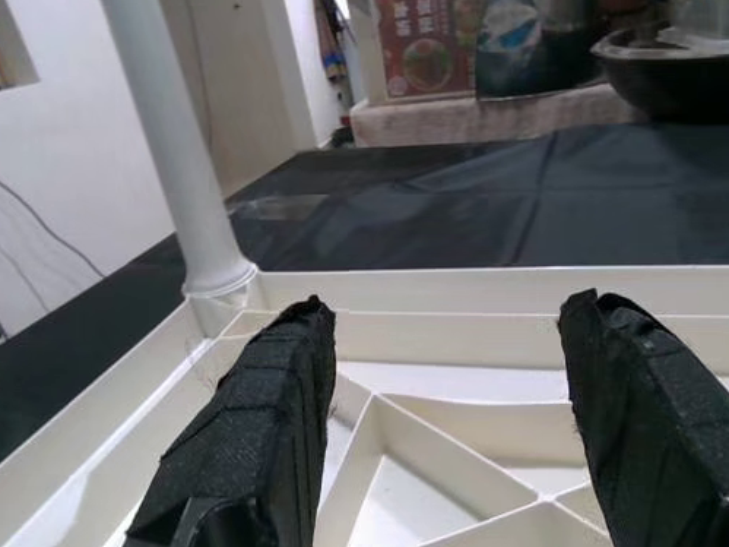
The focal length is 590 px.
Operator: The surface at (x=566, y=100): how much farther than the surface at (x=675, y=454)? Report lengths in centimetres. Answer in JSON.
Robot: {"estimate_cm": 88.3}
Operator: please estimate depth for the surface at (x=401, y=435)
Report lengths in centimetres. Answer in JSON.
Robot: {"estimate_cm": 25.5}
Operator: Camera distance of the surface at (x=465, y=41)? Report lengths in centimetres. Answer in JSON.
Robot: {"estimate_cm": 99.1}
